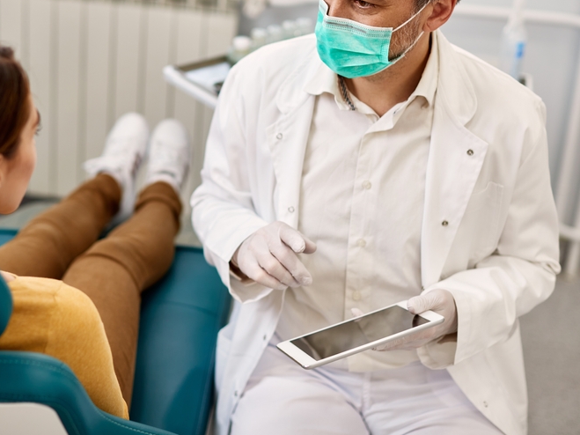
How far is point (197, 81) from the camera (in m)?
1.896
